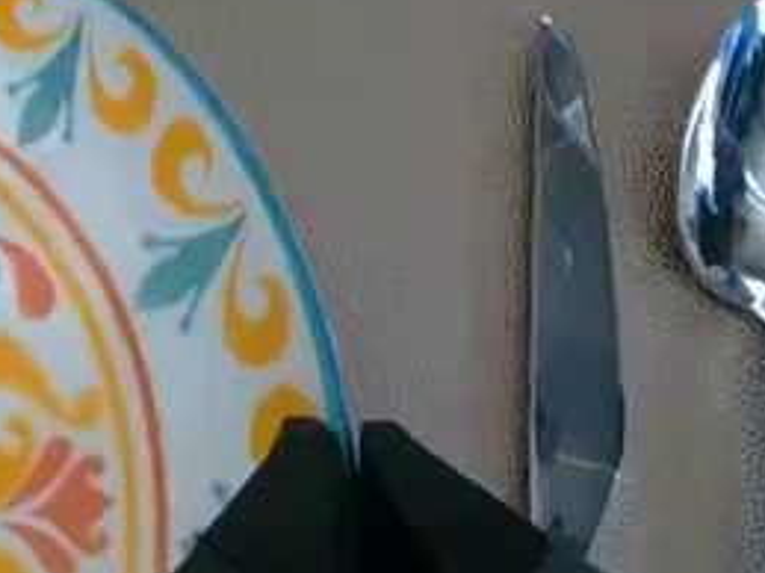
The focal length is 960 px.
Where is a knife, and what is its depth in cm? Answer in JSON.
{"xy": [574, 417], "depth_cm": 17.2}
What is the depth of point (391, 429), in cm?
9.9
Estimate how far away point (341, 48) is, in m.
0.19
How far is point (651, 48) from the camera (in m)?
0.19
